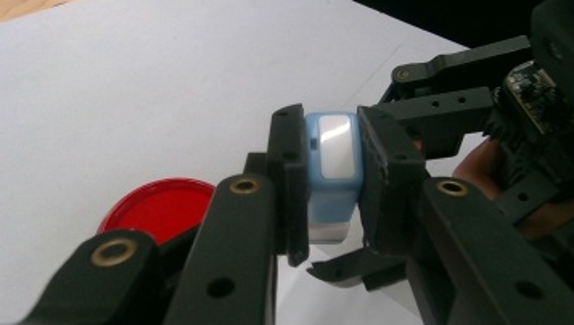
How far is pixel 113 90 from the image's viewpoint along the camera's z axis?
28.7cm

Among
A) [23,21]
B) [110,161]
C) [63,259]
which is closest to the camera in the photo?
[63,259]

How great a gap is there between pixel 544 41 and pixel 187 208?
0.19m

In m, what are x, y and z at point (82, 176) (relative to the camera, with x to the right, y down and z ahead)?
(-0.131, 0.009, 0.230)

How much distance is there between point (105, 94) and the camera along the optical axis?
28.3 cm

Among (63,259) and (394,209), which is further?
(63,259)

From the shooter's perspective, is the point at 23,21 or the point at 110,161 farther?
the point at 23,21

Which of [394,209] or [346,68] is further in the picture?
[346,68]

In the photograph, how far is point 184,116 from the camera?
27.8cm

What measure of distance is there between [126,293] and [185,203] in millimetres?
162

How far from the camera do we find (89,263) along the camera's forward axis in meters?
0.06

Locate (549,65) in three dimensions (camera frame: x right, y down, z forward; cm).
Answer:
(9.7, -3.6, 12.3)

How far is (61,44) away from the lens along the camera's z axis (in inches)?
12.48

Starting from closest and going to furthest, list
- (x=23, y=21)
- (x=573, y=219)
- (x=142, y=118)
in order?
(x=573, y=219)
(x=142, y=118)
(x=23, y=21)

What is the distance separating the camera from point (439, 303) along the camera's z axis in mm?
70

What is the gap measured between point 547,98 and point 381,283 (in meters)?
0.09

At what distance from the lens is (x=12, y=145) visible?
0.24m

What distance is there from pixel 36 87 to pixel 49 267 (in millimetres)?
158

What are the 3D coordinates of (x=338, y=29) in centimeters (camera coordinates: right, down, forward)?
(6.0, -15.4, 40.6)

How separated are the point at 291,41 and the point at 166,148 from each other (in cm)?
19.2

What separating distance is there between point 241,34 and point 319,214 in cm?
30.5

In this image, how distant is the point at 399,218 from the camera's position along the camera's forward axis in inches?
3.38

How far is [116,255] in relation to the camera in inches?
2.44
